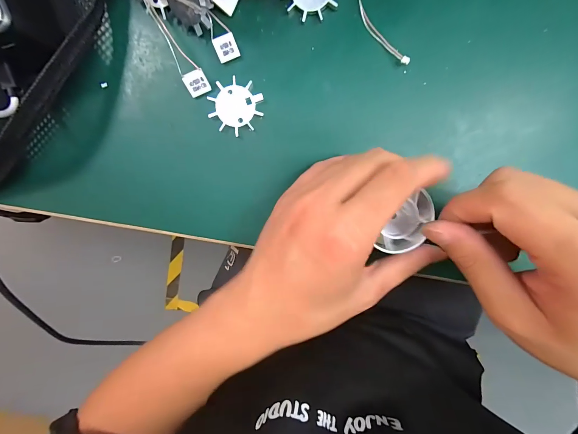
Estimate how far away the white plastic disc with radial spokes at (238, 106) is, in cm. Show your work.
Endpoints: (235, 76), (235, 136)
Actual size ≈ 4.5 cm
Size in the image = 136 − 76 = 60 px
Focal length ≈ 280 px
Distance from the camera = focal length × actual size / size in the image = 280 × 4.5 / 60 = 21.0 cm
